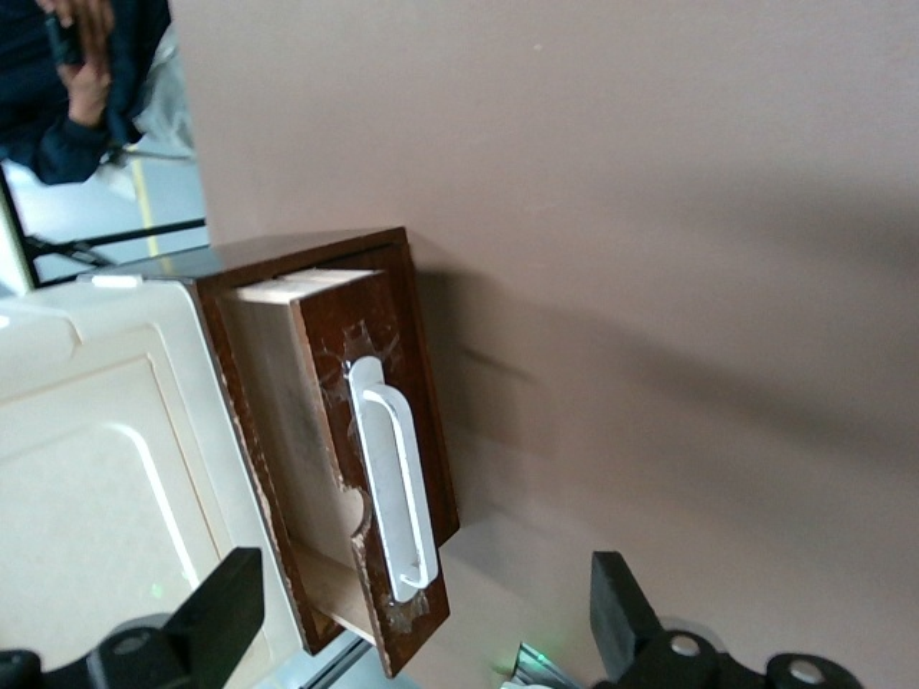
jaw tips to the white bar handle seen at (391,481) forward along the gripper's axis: 24.2 centimetres
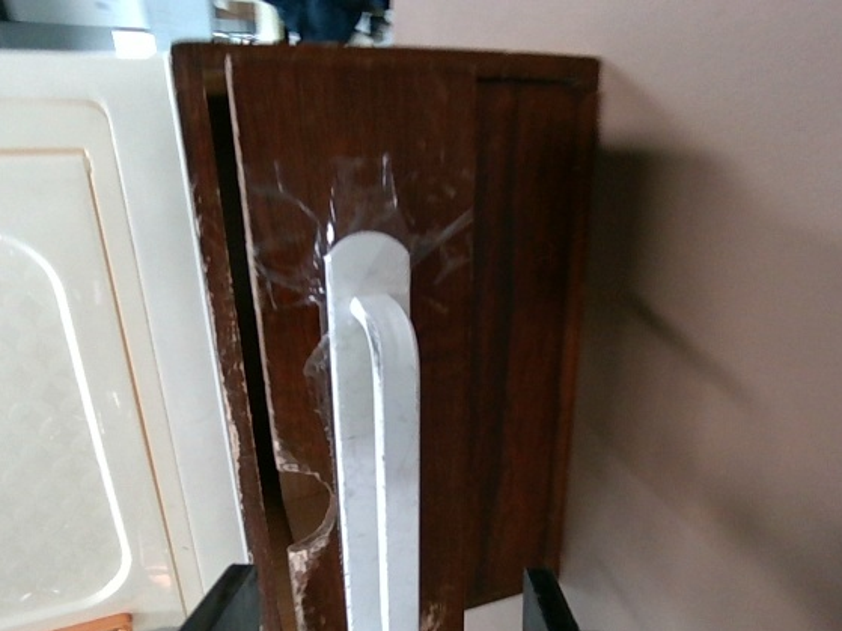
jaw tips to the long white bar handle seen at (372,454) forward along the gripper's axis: 5.4 centimetres
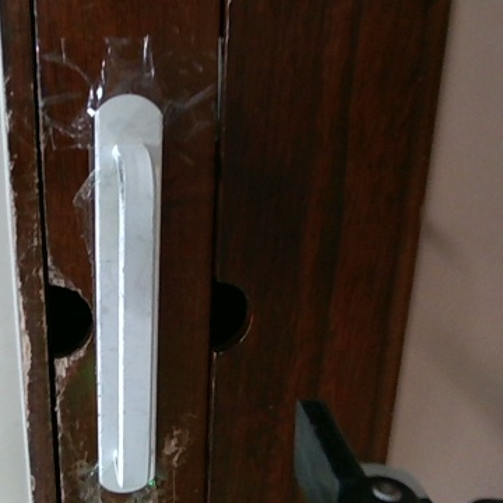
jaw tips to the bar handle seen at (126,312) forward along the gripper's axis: 6.5 centimetres
